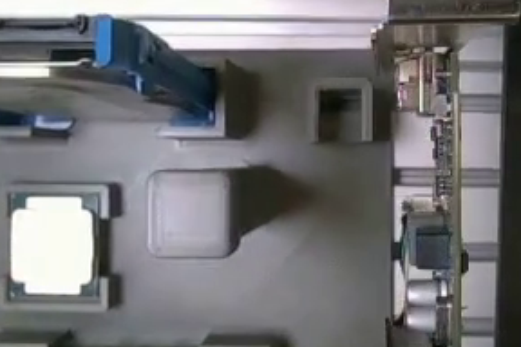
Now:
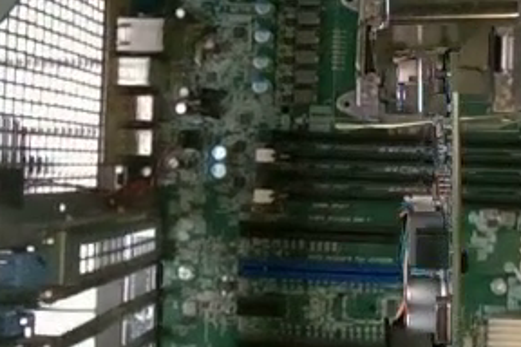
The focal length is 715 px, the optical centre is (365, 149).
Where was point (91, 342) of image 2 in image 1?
out of view
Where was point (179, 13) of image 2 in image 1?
out of view
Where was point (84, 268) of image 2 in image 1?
out of view
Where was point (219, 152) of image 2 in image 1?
out of view
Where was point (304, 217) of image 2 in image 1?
out of view
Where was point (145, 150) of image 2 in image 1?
out of view
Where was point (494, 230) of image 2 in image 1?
out of view
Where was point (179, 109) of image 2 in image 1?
out of view
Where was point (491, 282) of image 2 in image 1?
out of view
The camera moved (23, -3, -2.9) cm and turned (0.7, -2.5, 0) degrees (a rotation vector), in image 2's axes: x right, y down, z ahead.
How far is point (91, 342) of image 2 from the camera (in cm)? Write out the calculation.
Same point in image 1: out of view, so can't triangulate
Estimated depth ~ 30.7 cm
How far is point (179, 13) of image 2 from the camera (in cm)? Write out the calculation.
Same point in image 1: out of view, so can't triangulate
Estimated depth ~ 38.0 cm
